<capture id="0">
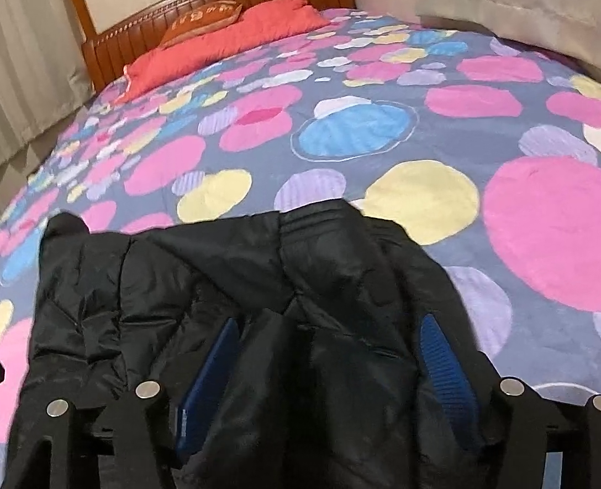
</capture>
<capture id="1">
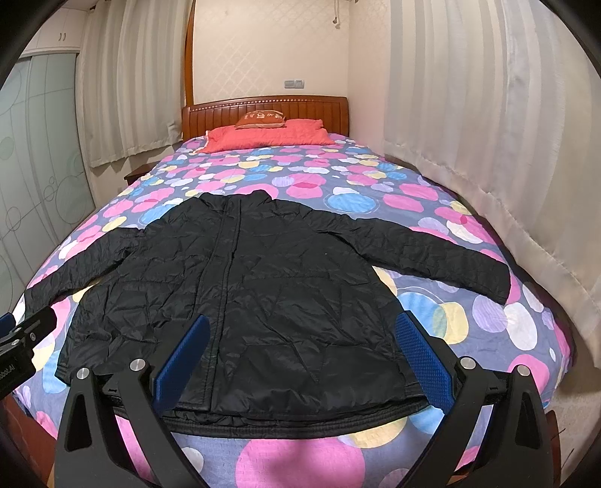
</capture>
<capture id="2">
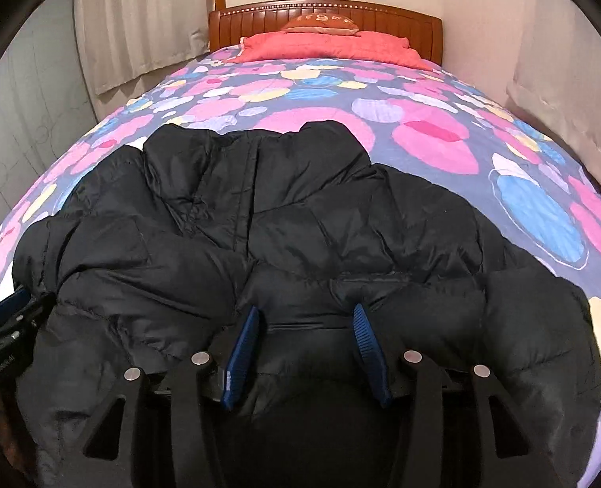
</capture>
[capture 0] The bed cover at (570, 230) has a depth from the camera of 20.1 cm.
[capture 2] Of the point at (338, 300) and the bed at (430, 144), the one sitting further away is the bed at (430, 144).
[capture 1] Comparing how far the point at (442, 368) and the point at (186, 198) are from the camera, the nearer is the point at (442, 368).
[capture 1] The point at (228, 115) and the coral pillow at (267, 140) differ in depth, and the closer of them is the coral pillow at (267, 140).
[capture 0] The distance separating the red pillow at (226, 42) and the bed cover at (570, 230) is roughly 132.6 cm.
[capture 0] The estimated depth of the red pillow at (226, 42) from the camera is 114.6 cm.
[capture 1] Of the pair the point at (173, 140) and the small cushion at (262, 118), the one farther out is the point at (173, 140).
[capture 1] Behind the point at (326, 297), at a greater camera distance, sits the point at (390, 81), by 52.9 cm.
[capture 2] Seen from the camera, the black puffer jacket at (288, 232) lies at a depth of 14.3 cm.
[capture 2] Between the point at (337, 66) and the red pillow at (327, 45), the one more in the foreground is the point at (337, 66).
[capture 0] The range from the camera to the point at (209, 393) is 8.0 cm.
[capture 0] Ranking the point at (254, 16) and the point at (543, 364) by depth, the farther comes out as the point at (254, 16).
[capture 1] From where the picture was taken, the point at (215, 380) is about 21.0 cm away.
